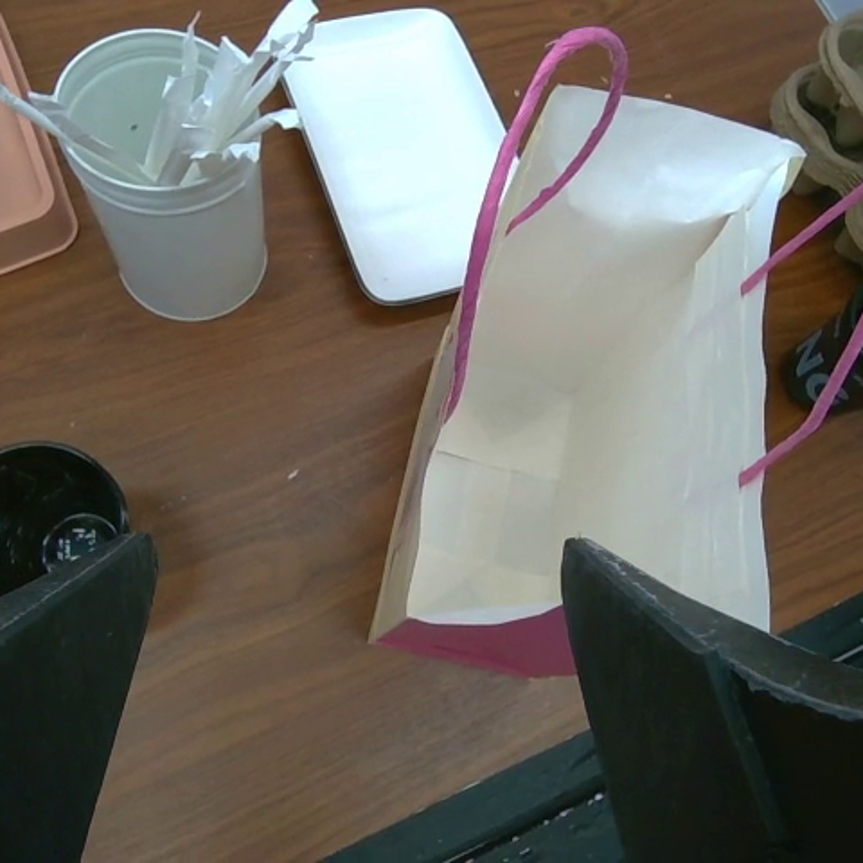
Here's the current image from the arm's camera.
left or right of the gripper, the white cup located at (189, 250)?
left
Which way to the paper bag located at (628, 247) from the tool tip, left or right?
right
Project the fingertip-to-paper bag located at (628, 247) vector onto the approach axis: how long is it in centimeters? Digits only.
20.3
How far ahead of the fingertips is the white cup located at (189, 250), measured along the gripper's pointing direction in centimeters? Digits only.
28.1
